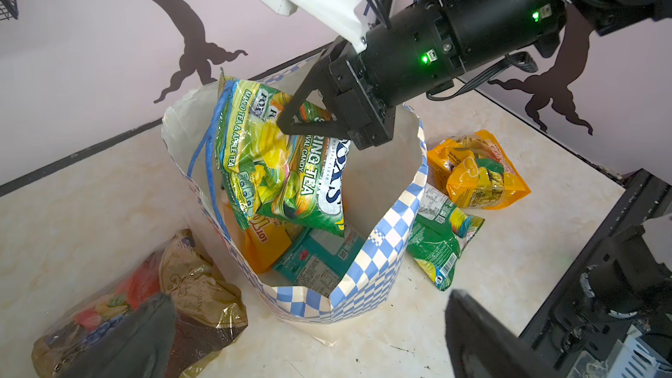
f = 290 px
- fingertip-to-teal packet at column 319, row 257 lateral offset (centimetres): right by 2.5
- end effector to the teal packet at column 319, row 257 axial (centimetres): 27.0
